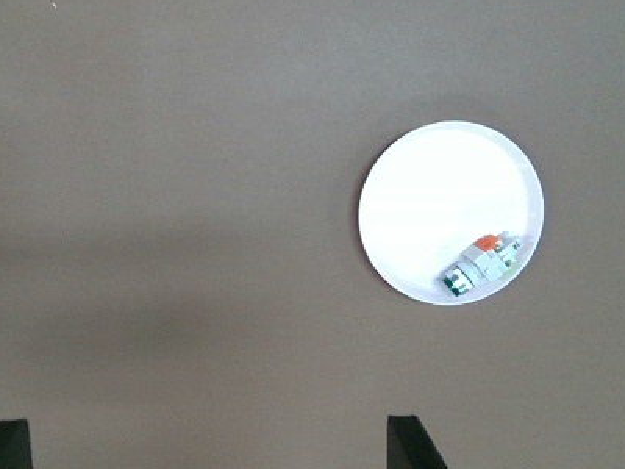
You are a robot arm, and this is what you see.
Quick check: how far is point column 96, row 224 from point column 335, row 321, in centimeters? About 26.7 centimeters
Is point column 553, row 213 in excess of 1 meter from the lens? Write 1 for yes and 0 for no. 0
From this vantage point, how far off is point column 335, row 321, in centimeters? About 64.1 centimeters
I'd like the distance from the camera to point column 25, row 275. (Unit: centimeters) About 60.4 centimeters
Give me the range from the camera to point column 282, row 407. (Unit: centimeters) About 65.1 centimeters
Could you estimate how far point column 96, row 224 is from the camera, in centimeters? About 60.2 centimeters
